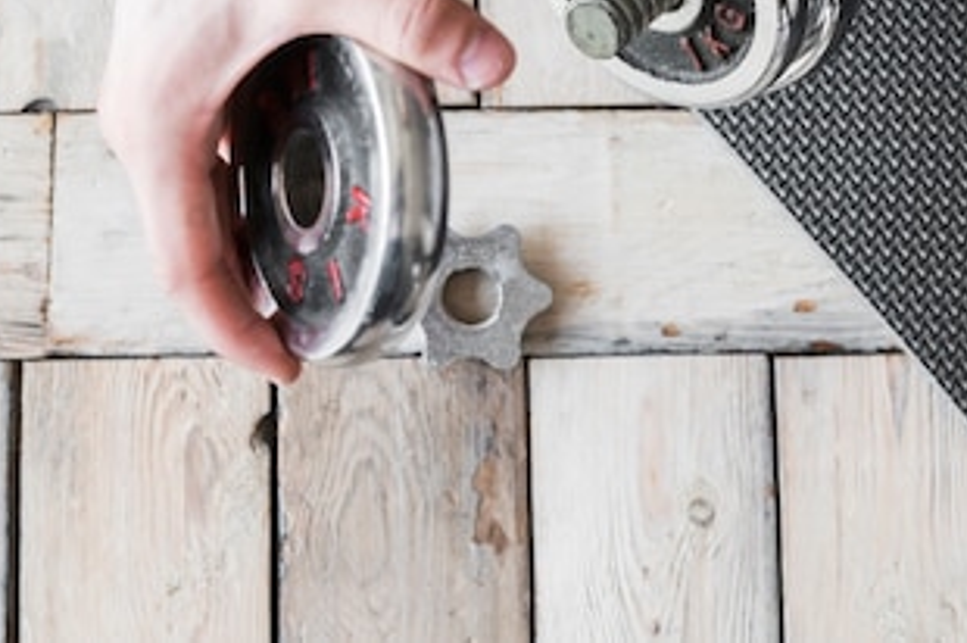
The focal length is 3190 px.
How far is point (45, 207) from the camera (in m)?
1.576
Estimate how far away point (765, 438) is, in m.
1.582
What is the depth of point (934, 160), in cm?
140.4
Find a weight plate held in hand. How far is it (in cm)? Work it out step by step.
Position in the image: (341, 195)
Edge pixels: (325, 39), (357, 357)
Span in the image = sqrt((357 - 325)**2 + (357 - 39)**2) = 320 px
True span ~ 10.7 cm
Depth = focal length * true span / span in the image = 3190 * 10.7 / 320 = 106.7 cm
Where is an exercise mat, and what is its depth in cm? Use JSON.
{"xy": [965, 104], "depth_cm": 140.6}
